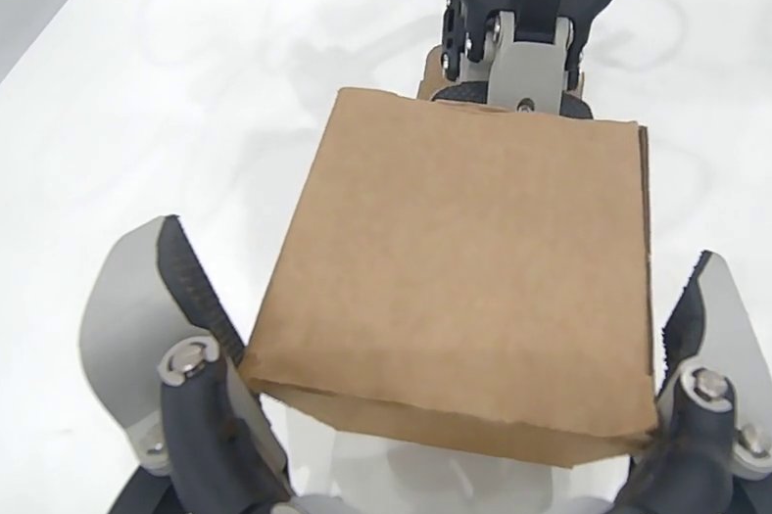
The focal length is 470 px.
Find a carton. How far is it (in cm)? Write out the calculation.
Location: (463, 284)
Edge pixels: (279, 254), (649, 302)
Size in the image = √((649 − 279)² + (302 − 254)²) = 373 px
True size ≈ 8.0 cm
Depth = focal length × true size / size in the image = 470 × 8.0 / 373 = 10.1 cm
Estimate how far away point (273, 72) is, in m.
0.243
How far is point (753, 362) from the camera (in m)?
0.089
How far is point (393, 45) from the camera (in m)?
0.252
